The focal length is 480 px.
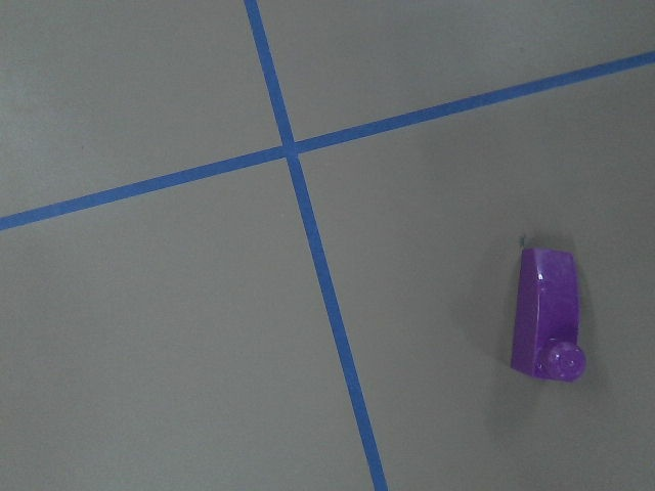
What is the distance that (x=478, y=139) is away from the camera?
0.39 metres

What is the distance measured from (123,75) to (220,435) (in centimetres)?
29.5

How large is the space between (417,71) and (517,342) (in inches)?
9.04

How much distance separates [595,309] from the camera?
0.38 meters

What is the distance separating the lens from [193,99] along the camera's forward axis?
382 mm

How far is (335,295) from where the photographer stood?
14.74 inches

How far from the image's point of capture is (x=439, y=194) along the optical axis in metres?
0.38

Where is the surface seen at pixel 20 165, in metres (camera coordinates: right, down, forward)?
(-0.243, -0.066, 0.375)

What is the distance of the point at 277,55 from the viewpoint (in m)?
0.39

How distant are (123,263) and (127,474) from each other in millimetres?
161

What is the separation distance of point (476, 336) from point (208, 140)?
0.26 metres

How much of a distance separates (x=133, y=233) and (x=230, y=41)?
173 millimetres

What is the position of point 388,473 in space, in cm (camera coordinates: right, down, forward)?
(4.7, 17.4, 36.7)

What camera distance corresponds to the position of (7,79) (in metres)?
0.38

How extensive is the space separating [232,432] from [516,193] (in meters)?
0.29

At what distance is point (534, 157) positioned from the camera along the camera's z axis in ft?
1.26

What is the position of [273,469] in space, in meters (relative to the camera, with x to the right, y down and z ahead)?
(-0.042, 0.169, 0.365)

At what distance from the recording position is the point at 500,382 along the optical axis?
1.227 ft
